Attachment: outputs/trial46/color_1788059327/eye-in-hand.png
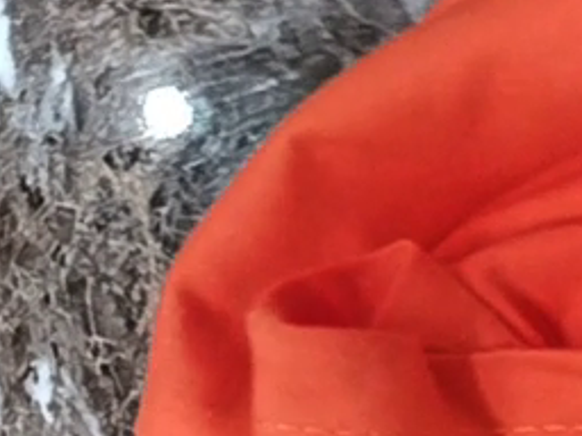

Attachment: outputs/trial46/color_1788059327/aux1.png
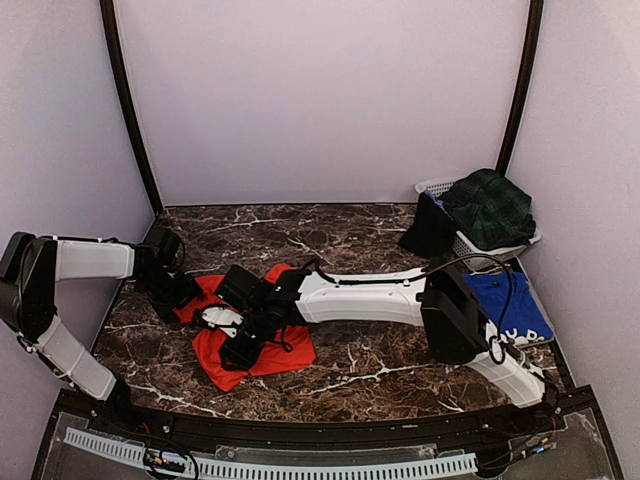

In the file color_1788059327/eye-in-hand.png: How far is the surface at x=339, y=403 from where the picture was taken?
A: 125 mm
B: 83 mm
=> B
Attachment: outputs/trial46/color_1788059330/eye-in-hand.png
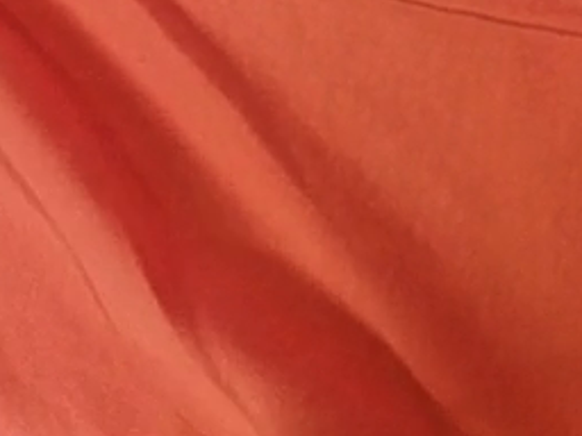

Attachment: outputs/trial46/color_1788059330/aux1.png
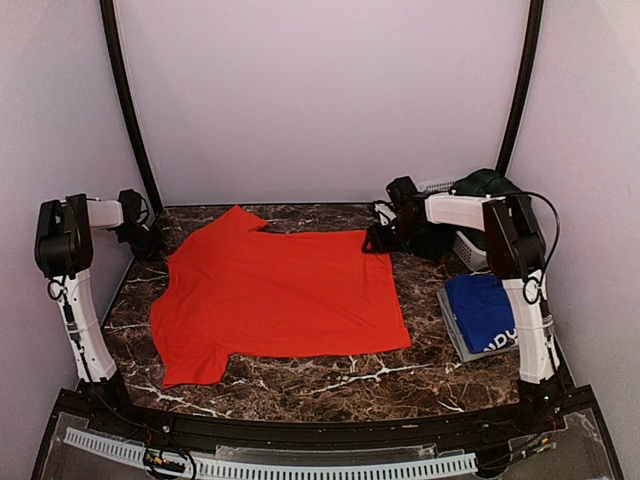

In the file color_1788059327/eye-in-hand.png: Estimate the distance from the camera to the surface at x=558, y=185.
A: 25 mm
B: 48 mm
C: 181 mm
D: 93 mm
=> D
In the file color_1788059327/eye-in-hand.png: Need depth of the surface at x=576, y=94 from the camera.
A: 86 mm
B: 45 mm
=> A
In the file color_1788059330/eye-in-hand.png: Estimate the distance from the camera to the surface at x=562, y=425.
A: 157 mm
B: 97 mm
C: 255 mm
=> B
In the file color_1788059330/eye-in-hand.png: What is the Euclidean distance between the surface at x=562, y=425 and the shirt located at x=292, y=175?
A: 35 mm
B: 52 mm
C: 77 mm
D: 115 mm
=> B
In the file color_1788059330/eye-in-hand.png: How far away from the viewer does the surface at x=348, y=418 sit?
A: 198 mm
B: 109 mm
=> B
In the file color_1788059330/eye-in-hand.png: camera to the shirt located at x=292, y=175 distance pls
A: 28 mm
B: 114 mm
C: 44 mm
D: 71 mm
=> B
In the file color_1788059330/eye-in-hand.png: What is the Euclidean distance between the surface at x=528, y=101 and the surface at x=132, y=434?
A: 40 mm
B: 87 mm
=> B
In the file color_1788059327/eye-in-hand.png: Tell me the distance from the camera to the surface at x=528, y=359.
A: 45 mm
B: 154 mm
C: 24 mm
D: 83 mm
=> D
